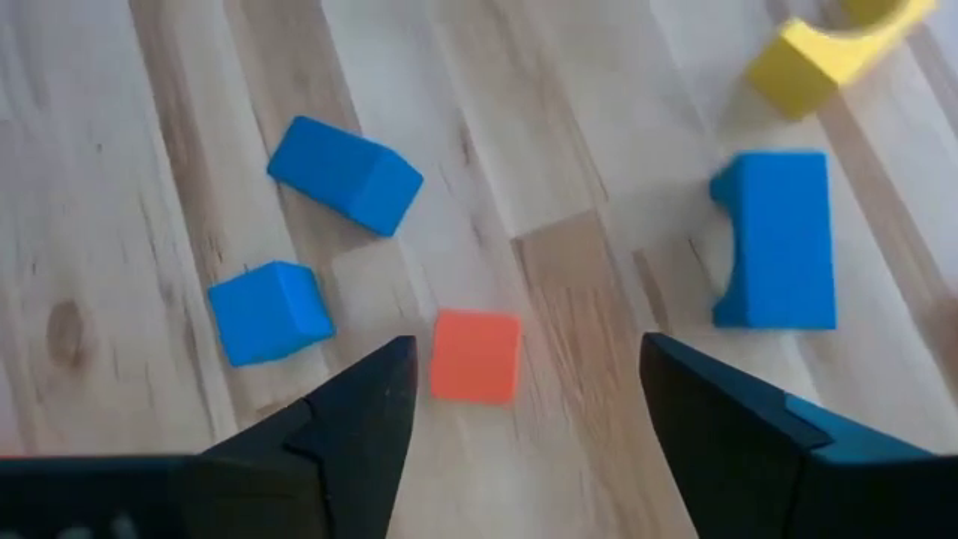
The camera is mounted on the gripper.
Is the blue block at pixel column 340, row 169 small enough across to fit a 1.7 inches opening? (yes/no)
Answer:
yes
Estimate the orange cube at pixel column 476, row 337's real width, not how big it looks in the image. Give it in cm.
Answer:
2.8 centimetres
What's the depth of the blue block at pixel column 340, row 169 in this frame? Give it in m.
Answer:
0.191 metres
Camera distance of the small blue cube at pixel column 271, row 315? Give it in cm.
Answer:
17.5 centimetres
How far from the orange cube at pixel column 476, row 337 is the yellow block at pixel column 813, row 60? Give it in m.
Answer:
0.151 metres
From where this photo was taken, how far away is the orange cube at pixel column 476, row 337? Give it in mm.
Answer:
167 millimetres
